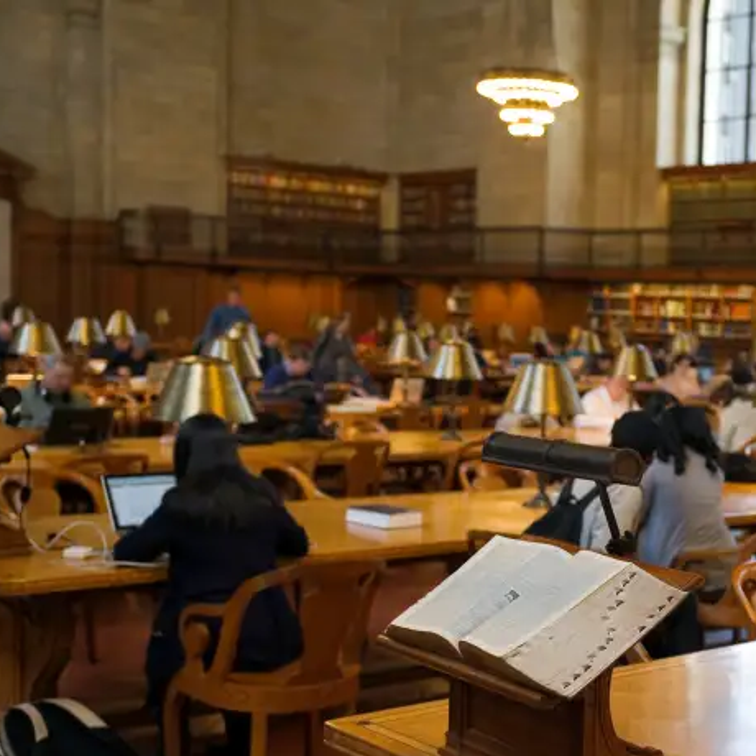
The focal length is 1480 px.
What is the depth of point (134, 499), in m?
4.77
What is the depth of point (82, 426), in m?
7.12
